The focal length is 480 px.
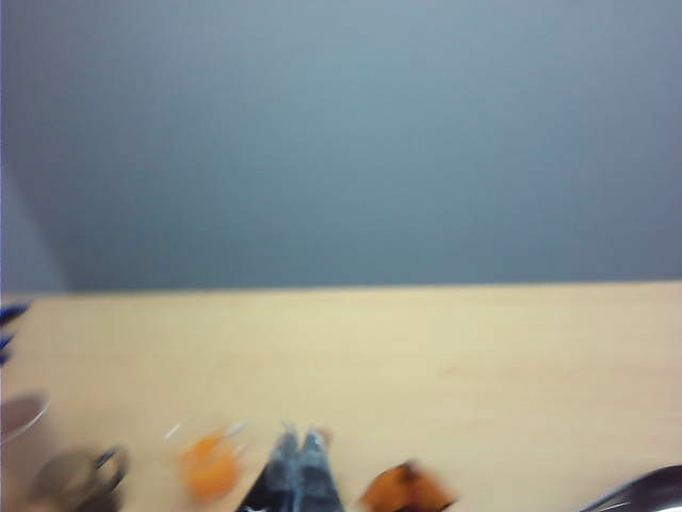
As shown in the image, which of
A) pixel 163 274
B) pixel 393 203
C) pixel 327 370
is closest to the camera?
pixel 327 370

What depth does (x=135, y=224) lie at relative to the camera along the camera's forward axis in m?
1.02

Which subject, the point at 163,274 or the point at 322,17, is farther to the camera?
the point at 163,274

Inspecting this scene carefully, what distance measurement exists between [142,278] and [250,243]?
0.29 metres

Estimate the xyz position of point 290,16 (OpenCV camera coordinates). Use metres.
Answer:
(-0.090, -0.377, 0.772)

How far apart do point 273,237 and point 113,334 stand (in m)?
0.34

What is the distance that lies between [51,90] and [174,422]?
2.308 feet

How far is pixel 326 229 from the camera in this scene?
94.5cm

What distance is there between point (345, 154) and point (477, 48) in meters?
0.27

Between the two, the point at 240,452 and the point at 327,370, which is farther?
the point at 327,370

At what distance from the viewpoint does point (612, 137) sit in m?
0.77

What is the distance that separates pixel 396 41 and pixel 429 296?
0.40 metres

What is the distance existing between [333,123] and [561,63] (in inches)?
14.49

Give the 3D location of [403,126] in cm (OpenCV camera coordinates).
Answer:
(9.5, -21.7, 82.2)

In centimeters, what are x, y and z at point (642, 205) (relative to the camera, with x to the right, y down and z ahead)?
(49.1, -8.2, 81.1)

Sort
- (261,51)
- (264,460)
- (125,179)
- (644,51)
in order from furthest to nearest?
(125,179), (261,51), (644,51), (264,460)

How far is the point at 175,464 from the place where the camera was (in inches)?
20.26

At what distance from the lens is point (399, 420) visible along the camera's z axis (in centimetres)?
51.5

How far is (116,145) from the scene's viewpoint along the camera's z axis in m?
0.94

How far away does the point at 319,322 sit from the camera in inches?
28.16

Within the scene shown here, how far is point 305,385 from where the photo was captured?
0.59 meters

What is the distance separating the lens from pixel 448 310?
68.6 cm
